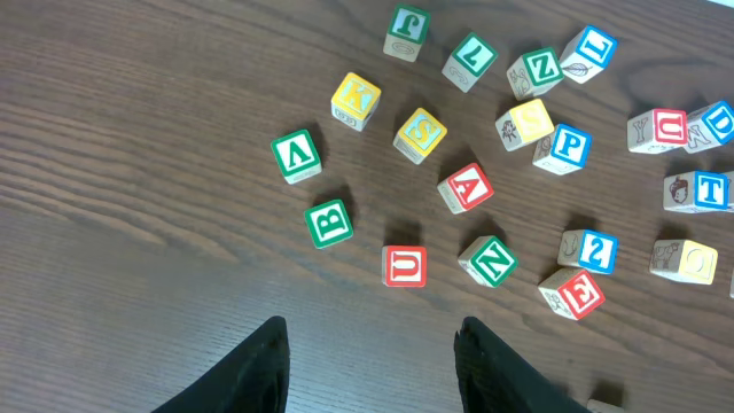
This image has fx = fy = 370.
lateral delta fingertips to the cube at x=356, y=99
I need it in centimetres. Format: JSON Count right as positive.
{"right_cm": -1.1}
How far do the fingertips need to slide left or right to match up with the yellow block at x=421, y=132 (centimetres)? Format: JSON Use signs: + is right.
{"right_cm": 4.1}
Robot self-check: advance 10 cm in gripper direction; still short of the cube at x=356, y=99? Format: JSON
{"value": true}
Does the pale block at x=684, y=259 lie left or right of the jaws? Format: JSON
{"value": "right"}
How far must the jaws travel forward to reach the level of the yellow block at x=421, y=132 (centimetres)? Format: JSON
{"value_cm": 21.9}
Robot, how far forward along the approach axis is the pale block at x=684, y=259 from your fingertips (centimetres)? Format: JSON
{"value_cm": 18.0}
